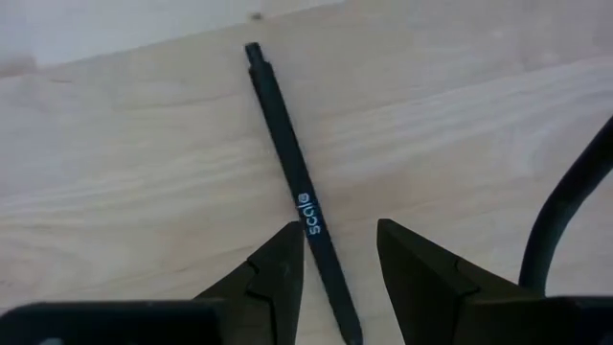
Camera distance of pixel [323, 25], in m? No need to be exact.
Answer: About 0.13 m from the camera.
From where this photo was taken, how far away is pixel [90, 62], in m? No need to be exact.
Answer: The camera is 0.13 m from pixel [90, 62].
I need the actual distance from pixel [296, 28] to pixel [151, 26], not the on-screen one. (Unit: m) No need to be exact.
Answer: Roughly 0.06 m.
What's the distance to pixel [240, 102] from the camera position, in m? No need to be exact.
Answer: 0.13 m or so.
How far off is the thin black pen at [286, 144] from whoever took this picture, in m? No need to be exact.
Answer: 0.13 m or so.
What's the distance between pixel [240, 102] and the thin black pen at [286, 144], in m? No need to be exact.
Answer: About 0.03 m, straight-line.
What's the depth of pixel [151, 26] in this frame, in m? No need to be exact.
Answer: I'd say 0.13 m.
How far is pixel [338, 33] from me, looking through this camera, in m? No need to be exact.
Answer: I'd estimate 0.13 m.
